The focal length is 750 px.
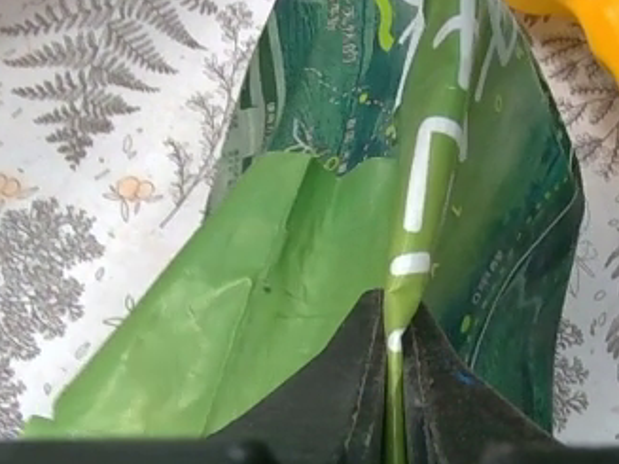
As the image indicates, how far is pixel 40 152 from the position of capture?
35.4 centimetres

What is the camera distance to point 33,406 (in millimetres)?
311

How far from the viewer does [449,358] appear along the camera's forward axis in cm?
10.4

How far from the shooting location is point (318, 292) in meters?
0.167

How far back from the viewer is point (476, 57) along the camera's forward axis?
145mm

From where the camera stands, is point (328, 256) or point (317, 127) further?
point (317, 127)

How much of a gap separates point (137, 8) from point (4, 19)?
0.065 meters

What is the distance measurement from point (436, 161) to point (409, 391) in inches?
1.61

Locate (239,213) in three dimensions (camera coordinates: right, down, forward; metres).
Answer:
(-0.016, -0.005, 0.178)

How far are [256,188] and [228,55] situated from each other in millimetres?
198

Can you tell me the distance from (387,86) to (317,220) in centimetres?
3.9

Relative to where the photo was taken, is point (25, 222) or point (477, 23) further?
point (25, 222)

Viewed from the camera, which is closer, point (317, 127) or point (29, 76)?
point (317, 127)

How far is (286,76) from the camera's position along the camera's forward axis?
0.706ft

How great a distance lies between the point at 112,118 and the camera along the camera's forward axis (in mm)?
357

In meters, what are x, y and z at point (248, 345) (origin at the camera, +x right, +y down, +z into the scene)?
(-0.012, 0.024, 0.162)

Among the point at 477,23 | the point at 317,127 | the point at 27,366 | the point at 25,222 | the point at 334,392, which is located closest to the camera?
the point at 334,392

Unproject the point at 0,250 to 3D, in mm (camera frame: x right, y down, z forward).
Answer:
(-132, 8, 338)

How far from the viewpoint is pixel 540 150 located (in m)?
0.175

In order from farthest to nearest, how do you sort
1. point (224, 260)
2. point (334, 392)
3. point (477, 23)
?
point (224, 260)
point (477, 23)
point (334, 392)

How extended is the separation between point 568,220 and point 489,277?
0.037 metres

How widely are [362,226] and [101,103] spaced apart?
0.742ft

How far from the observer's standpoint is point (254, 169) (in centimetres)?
18.8
